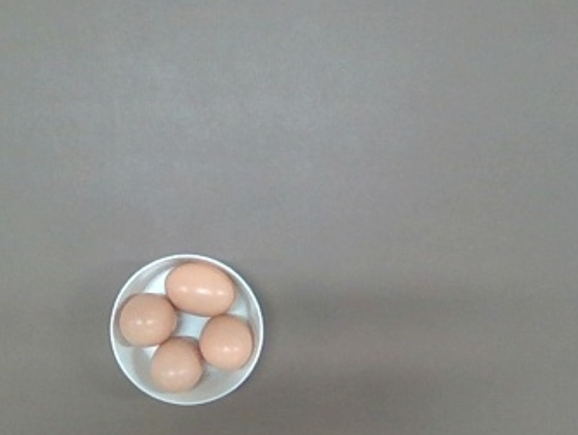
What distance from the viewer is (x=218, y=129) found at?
21.93 inches

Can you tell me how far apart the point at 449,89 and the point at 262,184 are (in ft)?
0.566

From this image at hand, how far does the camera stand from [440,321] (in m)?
0.575

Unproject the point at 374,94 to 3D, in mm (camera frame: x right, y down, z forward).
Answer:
(70, -100, 563)

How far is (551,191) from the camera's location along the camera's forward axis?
57.5cm

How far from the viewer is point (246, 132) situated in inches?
21.99

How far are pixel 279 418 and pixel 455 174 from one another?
256 mm

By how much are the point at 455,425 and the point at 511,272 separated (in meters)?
0.141

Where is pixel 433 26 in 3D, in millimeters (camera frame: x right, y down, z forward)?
(117, -154, 564)

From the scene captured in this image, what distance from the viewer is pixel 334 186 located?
565 mm

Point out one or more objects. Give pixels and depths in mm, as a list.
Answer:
- round white bowl [186, 328]: 548 mm

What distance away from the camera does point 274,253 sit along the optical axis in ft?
1.849

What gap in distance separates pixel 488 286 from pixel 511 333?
4.6 centimetres

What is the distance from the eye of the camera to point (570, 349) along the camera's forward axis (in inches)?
22.92

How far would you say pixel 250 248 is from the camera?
56.2 centimetres
